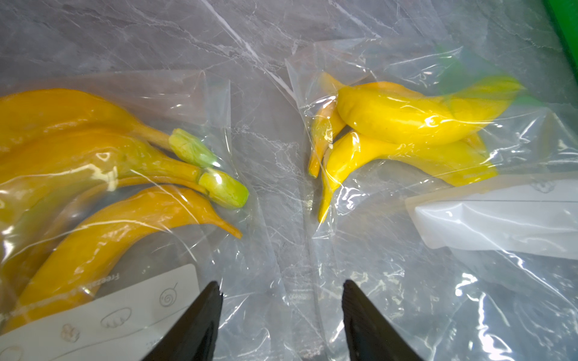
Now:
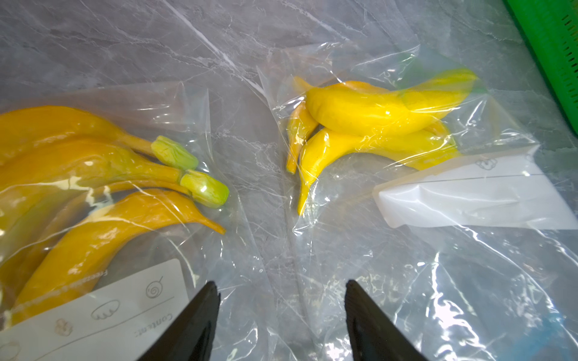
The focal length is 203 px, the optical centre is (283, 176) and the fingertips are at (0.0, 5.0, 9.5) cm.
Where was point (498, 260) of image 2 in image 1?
[546, 293]
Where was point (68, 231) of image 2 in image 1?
[75, 229]
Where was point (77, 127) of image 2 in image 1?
[90, 114]
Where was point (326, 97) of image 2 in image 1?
[361, 98]
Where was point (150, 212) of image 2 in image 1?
[164, 210]
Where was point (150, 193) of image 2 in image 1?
[166, 190]
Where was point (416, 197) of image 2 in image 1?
[458, 216]
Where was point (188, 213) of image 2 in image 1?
[205, 214]
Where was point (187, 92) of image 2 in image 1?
[208, 82]
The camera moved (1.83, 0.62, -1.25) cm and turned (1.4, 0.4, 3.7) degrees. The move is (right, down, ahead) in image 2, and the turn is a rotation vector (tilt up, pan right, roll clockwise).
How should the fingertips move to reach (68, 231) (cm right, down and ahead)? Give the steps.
In image 1: (75, 229)
Lens distortion: small
With the camera's turn undone = (75, 229) rotated by (-1.4, -0.4, -3.7) degrees = (75, 248)
Parallax in y = 248 − 231 = 17 px
Pixels from centre = 248 − 176 = 72 px
Depth = (focal length × move down − pixels from centre × move ahead) ÷ parallax = (203 × 0.62 − 72 × (-1.25)) ÷ 17 = (125.86 − (-90)) ÷ 17 = 215.86 ÷ 17 = 12.7 cm
Right of the camera ≈ -13.5 cm
Down from the camera ≈ 3.2 cm
Offset = (right, down, depth) − fingertips = (-13.5, 3.2, 12.7) − (0.0, 5.0, 9.5) = (-13.5, -1.8, 3.2) cm
Between the fingers? no
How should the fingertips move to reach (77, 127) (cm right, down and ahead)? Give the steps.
In image 1: (90, 114)
Lens distortion: small
With the camera's turn undone = (90, 114) rotated by (-1.4, -0.4, -3.7) degrees = (85, 132)
Parallax in x = 85 − 77 = 8 px, too small to triangulate
Depth by eye ≈ 13.5 cm
Right of the camera ≈ -13.8 cm
Down from the camera ≈ -3.1 cm
Offset = (right, down, depth) − fingertips = (-13.8, -3.1, 13.5) − (0.0, 5.0, 9.5) = (-13.8, -8.1, 4.0) cm
Between the fingers? no
